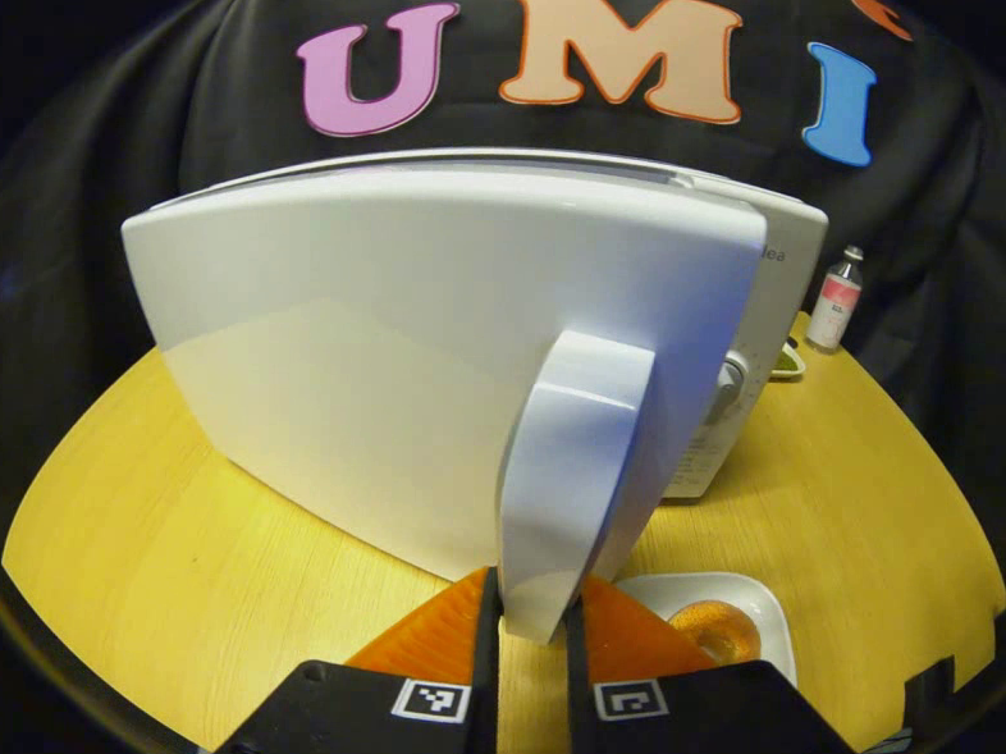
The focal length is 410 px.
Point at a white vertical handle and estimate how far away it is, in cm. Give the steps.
Position in the image: (582, 409)
Edge pixels: (504, 469), (615, 502)
Size in pixels = √((615 − 504)² + (502 − 469)²) = 116 px
Real size ≈ 2.2 cm
Depth = focal length × real size / size in pixels = 410 × 2.2 / 116 = 7.8 cm
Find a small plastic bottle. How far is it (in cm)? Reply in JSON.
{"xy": [845, 280], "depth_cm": 41.7}
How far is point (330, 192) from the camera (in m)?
0.082
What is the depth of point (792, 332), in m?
0.535
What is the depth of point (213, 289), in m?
0.124
